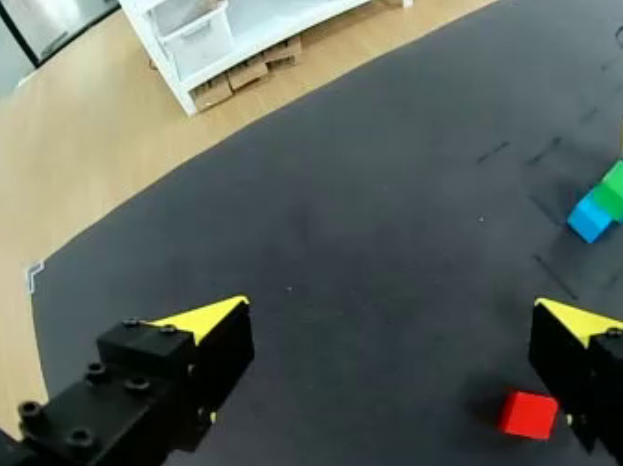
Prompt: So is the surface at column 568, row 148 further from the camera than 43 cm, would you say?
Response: No.

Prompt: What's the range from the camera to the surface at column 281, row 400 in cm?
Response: It's 28.2 cm away.

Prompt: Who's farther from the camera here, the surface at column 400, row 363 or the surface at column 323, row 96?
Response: It would be the surface at column 323, row 96.

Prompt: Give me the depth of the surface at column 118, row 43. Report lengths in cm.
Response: I'd estimate 204.9 cm.

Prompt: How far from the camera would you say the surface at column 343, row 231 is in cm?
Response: Its depth is about 33.0 cm.

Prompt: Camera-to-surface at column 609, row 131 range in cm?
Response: About 29.5 cm from the camera.

